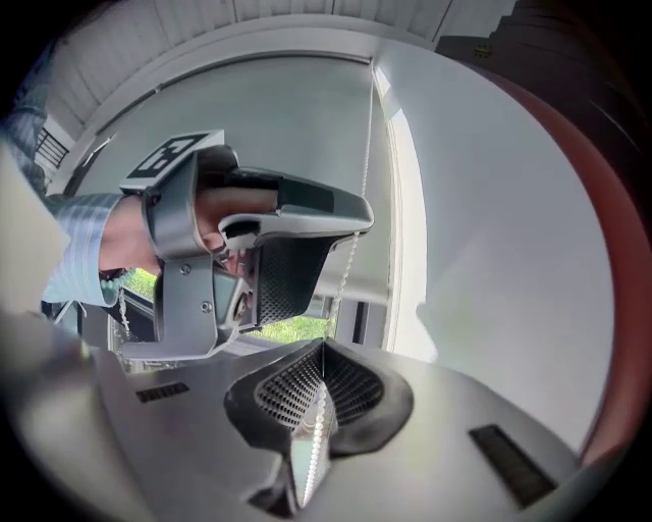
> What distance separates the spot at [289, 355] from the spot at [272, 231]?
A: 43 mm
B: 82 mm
B
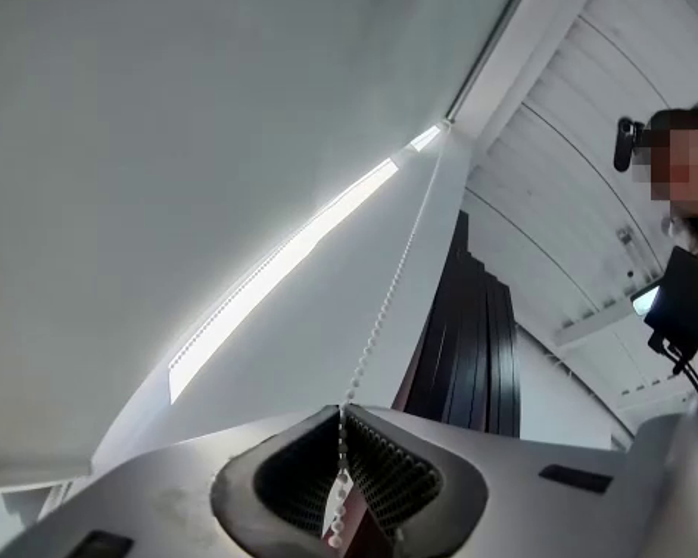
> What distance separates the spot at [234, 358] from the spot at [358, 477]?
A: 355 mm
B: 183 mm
B
